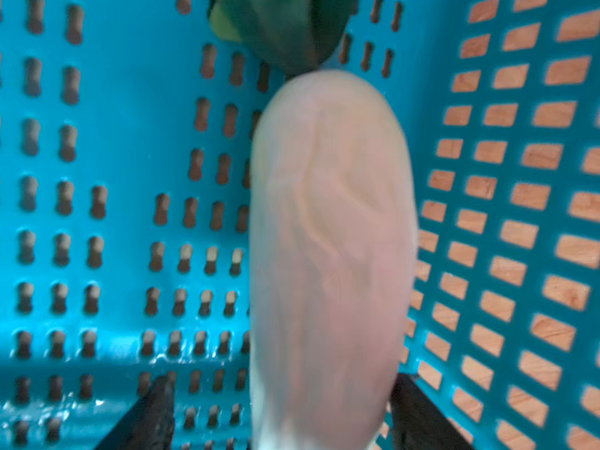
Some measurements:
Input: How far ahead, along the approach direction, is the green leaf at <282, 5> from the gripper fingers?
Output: 1.3 in
